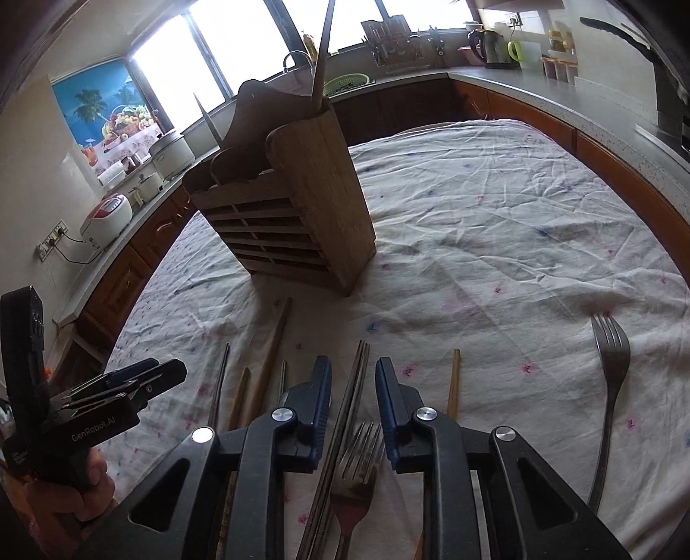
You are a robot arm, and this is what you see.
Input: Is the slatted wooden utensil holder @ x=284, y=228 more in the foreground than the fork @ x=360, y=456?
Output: no
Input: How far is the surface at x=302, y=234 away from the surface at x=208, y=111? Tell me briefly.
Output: Around 2354 mm.
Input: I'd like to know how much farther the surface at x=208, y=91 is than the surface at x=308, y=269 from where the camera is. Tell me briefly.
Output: 1224 mm, approximately.
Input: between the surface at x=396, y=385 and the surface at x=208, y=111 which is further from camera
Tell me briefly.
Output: The surface at x=208, y=111 is the more distant one.
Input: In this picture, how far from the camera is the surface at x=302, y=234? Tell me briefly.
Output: Looks like 181 mm.
